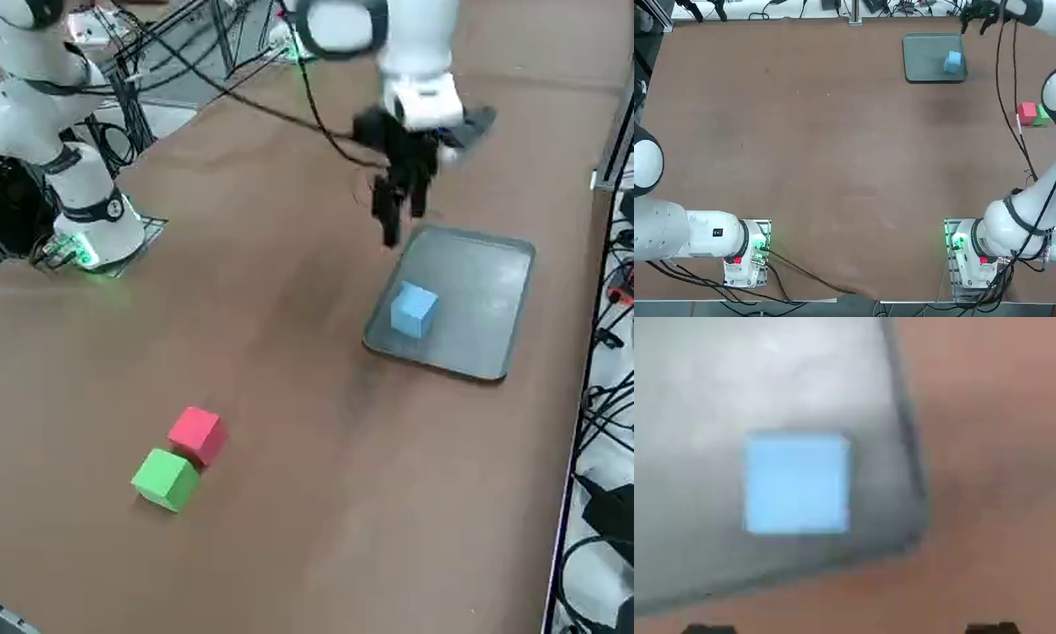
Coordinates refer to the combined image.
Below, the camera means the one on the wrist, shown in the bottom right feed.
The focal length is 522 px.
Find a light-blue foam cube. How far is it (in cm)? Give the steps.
Pixel: (798, 485)
Edges: (744, 483), (850, 483)
Apparent size = 850 - 744 = 106 px
Real size ≈ 6.4 cm
Depth = focal length * real size / apparent size = 522 * 6.4 / 106 = 31.5 cm
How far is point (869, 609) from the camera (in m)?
0.400
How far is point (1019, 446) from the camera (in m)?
0.394
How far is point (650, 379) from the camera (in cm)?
35.9
